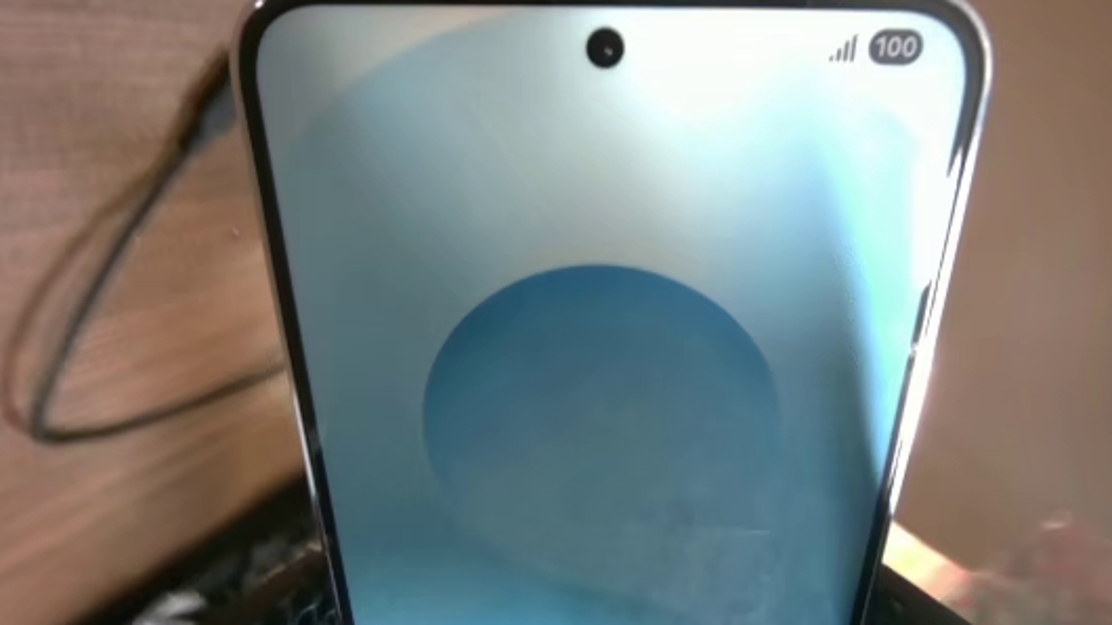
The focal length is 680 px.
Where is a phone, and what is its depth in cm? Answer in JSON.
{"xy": [613, 179], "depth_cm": 6.7}
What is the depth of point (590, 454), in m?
0.079
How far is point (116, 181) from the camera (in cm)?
20.7
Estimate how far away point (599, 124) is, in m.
0.065
